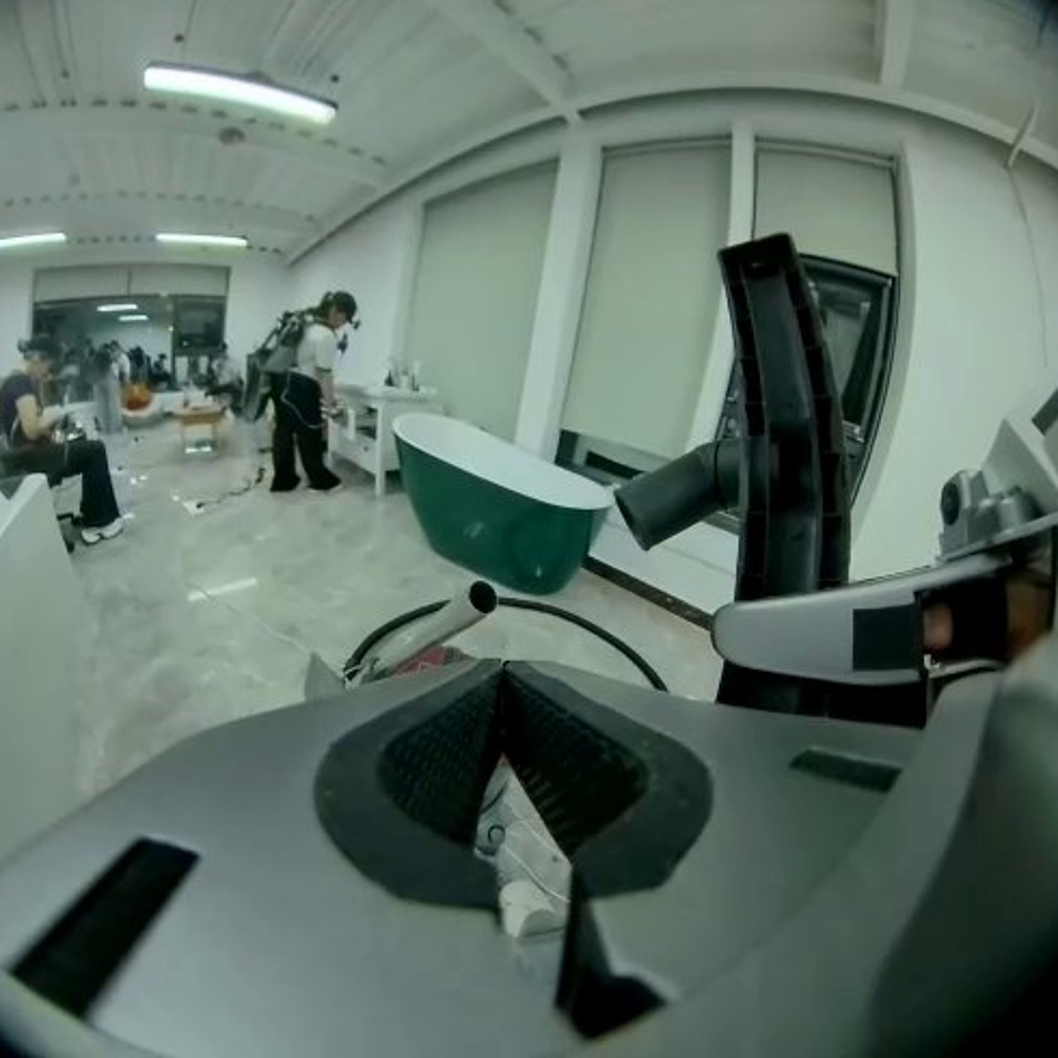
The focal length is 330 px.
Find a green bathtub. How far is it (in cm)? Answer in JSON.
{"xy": [497, 510], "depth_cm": 143.0}
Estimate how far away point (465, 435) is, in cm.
208.2
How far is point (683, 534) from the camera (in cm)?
147.3
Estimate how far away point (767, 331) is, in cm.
13.6
